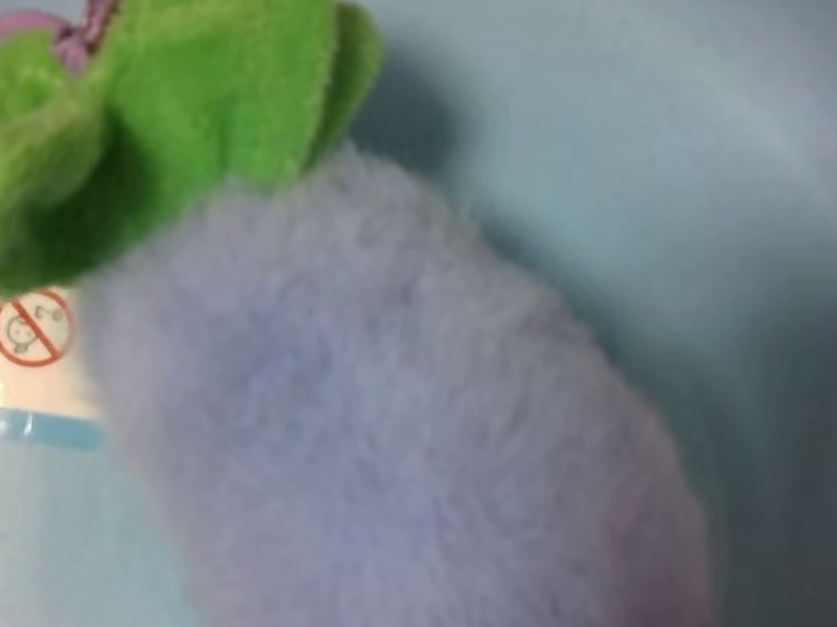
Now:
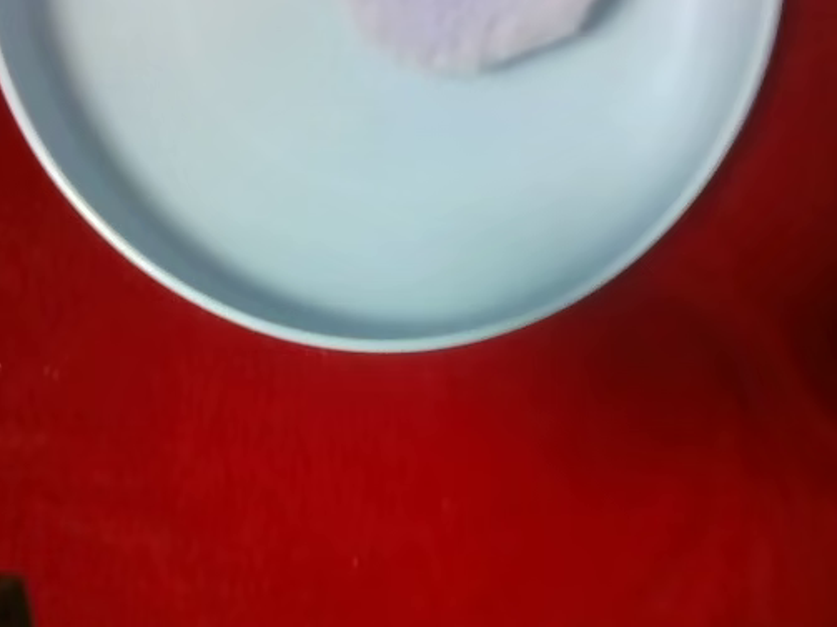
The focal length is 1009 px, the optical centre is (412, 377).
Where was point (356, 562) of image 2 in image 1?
out of view
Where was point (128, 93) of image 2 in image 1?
out of view
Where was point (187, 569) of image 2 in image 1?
out of view
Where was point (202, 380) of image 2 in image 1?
out of view
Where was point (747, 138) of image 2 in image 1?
out of view
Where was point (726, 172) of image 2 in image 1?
out of view
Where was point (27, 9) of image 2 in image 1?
out of view
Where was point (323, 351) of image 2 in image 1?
out of view
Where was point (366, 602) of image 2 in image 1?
out of view
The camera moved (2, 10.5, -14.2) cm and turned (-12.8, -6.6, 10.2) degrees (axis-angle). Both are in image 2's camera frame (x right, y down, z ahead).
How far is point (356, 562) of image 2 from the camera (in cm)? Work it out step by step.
Same point in image 1: out of view, so can't triangulate
Depth: about 33.1 cm
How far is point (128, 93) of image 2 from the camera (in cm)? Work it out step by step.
Same point in image 1: out of view, so can't triangulate
Depth: about 29.5 cm
